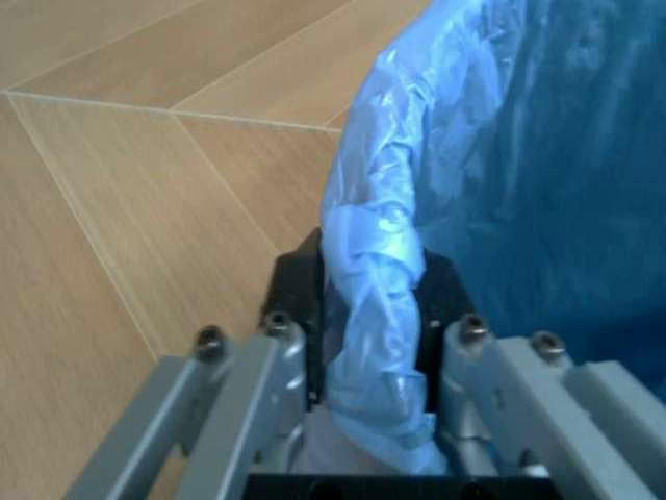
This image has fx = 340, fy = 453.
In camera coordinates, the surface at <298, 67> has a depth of 18.3 inches.
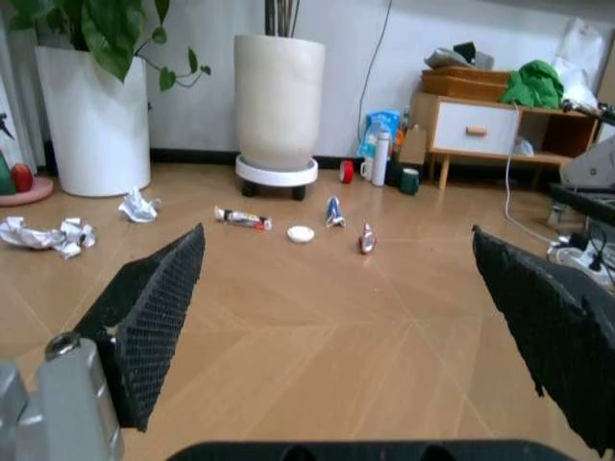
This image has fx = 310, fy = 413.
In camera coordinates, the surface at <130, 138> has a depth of 48.4 inches.
